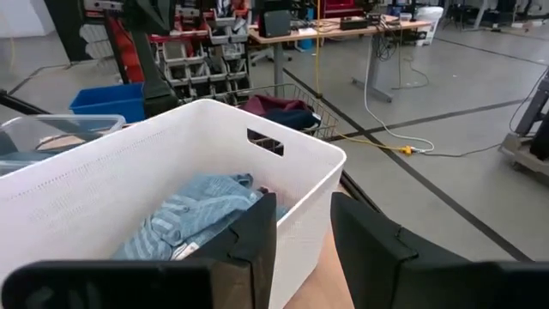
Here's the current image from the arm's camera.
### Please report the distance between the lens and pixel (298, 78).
3919 mm

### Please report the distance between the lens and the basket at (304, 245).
354 mm

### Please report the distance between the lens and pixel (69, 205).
375 mm

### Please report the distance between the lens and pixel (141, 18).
419 mm

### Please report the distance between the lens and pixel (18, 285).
36 mm

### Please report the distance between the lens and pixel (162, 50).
2268 mm

